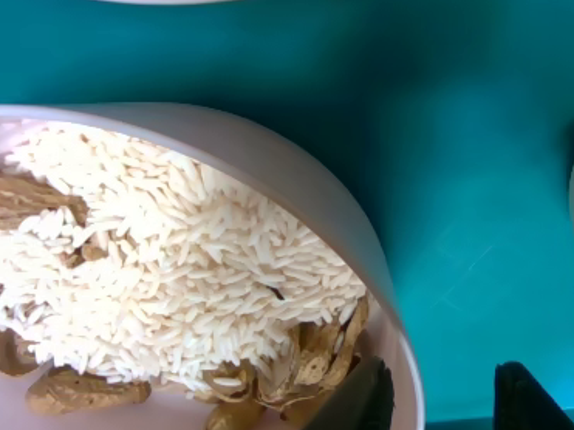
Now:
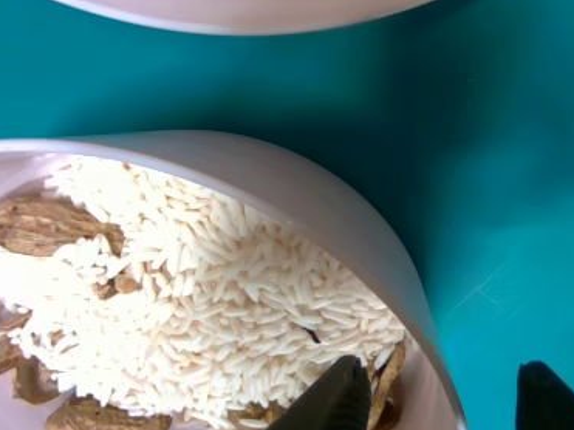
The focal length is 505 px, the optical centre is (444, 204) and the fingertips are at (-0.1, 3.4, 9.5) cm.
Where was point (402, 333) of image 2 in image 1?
[363, 289]
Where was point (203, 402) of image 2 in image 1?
[177, 365]
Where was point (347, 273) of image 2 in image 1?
[306, 232]
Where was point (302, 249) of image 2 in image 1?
[260, 211]
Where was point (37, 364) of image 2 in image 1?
[13, 336]
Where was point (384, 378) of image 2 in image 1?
[349, 332]
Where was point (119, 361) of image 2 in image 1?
[92, 328]
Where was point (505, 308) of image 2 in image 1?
[461, 262]
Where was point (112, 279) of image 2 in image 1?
[78, 248]
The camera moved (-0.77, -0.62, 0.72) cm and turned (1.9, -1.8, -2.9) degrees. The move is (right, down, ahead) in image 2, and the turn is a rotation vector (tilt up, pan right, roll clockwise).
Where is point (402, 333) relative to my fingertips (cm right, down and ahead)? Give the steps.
Match in image 1: (363, 289)
Lens distortion: small
Corrected for the turn = (363, 289) rotated by (-1.9, 1.8, 2.9) degrees = (374, 302)
Shift in y = 302 − 333 = -31 px
Pixels from centre = 302 − 204 = 98 px
Depth = (focal length × move down − pixels from centre × move ahead) ÷ shift = (505 × (-0.62) − 98 × 0.72) ÷ (-31) = (-313.1 − 70.56) ÷ (-31) = -383.66 ÷ (-31) = 12.4 cm
Right of the camera = (x − centre x) × depth ÷ focal length = (402 − 444) × 12.4 ÷ 505 = -1.0 cm
Down from the camera = (y − centre y) × depth ÷ focal length = (333 − 204) × 12.4 ÷ 505 = 3.2 cm
Offset = (right, down, depth) − fingertips = (-1.0, 3.2, 12.4) − (-0.1, 3.4, 9.5) = (-0.9, -0.2, 2.9) cm
Would closing now pinch that exact spot? no
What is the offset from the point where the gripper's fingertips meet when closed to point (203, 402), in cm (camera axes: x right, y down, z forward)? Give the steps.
Match in image 1: (177, 365)
Lens distortion: small
Corrected for the turn = (177, 365) rotated by (-1.9, 1.8, 2.9) degrees = (186, 368)
Shift in y = 368 − 402 = -34 px
Pixels from centre = 368 − 204 = 164 px
Depth = (focal length × move down − pixels from centre × move ahead) ÷ shift = (505 × (-0.62) − 164 × 0.72) ÷ (-34) = (-313.1 − 118.08) ÷ (-34) = -431.18 ÷ (-34) = 12.7 cm
Right of the camera = (x − centre x) × depth ÷ focal length = (203 − 444) × 12.7 ÷ 505 = -6.1 cm
Down from the camera = (y − centre y) × depth ÷ focal length = (402 − 204) × 12.7 ÷ 505 = 5.0 cm
Offset = (right, down, depth) − fingertips = (-6.1, 5.0, 12.7) − (-0.1, 3.4, 9.5) = (-6.0, 1.6, 3.2) cm
Would closing now pinch that exact spot? no
